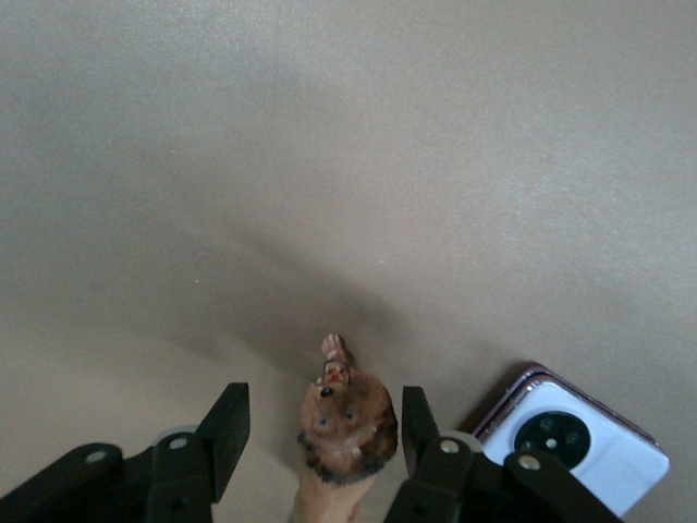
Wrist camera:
Operator: Nearer to camera: the surface at (80, 145), or the lion statue at (346, 421)? Reply in plain English.
Robot: In the comparison between the surface at (80, 145) and the lion statue at (346, 421), the closer to the camera is the lion statue at (346, 421).
Operator: the surface at (170, 85) or the surface at (119, 374) nearer to camera
Reply in plain English.
Robot: Between the surface at (170, 85) and the surface at (119, 374), the one more in the foreground is the surface at (170, 85).
Operator: Say how far the surface at (170, 85) is from the surface at (80, 145). (in mm) Reply in plain English.
Robot: The surface at (80, 145) lies at a distance from the surface at (170, 85) of about 47 millimetres.
